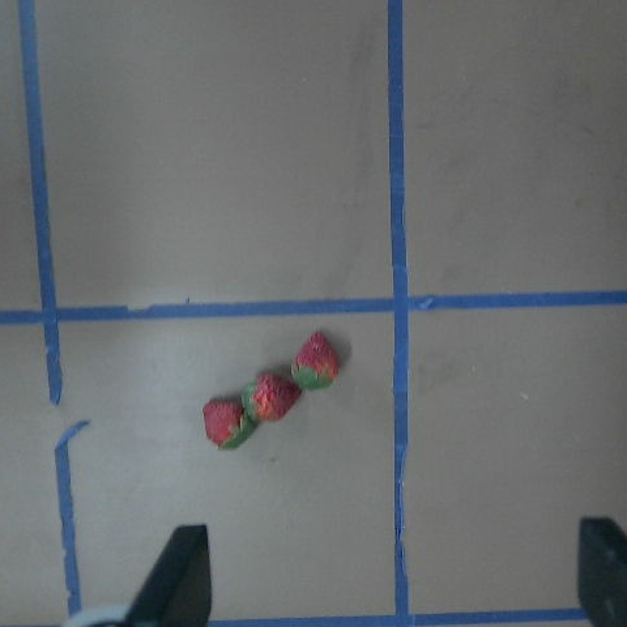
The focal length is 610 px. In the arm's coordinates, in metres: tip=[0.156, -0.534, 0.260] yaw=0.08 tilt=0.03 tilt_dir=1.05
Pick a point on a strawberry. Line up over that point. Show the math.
Strawberry: pixel (318, 362)
Going straight down, the gripper lands at: (358, 368)
Gap right in the picture ≈ -0.027 m
Gap up in the picture ≈ 0.008 m
Picture right, in the arm's axes = (cos(yaw), sin(yaw)) = (cos(0.08), sin(0.08)) = (0.997, 0.080)
Picture up, in the arm's axes = (-sin(yaw), cos(yaw)) = (-0.080, 0.997)
Move = gap right × picture right + gap up × picture up = -0.027 × (0.997, 0.080) + 0.008 × (-0.080, 0.997) = (-0.028, 0.006) m
Goal = tip + move = (0.156, -0.534) + (-0.028, 0.006) = (0.128, -0.528) m
Length of the move = √((-0.028)² + 0.006²) = 0.029 m
Lined up already (within 0.02 m)? 0.029 ≥ 0.02, so no
